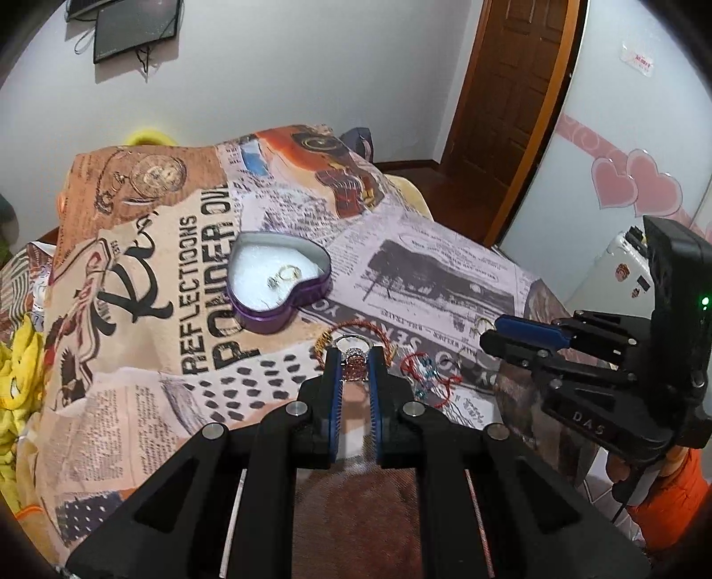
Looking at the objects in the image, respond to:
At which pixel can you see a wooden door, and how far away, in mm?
(499,112), 1408 mm

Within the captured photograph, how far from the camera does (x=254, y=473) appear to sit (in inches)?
2.04

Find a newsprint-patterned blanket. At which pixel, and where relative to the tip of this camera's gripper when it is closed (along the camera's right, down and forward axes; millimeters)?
[401,232], offset (57, -105, 214)

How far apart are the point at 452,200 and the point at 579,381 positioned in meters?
1.91

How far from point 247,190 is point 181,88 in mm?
1076

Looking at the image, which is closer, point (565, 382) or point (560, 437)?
point (565, 382)

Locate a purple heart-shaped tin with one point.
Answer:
[285, 307]

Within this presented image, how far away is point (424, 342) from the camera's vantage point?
0.749 feet

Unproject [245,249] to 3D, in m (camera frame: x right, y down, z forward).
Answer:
(-0.113, -0.038, 0.260)

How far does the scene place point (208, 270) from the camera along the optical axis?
261 millimetres

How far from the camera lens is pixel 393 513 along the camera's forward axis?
0.413 ft

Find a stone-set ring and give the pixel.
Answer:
(354, 356)

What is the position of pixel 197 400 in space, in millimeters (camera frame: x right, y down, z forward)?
(-116, 83, 163)

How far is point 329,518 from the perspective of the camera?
0.12m

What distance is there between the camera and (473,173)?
1807 mm

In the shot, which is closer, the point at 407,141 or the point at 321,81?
the point at 321,81

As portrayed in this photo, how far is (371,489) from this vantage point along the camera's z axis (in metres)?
0.14

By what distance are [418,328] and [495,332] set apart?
0.268 feet

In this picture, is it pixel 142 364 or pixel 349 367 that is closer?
pixel 349 367

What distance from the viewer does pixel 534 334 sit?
0.16 meters

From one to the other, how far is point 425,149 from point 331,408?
2.31m
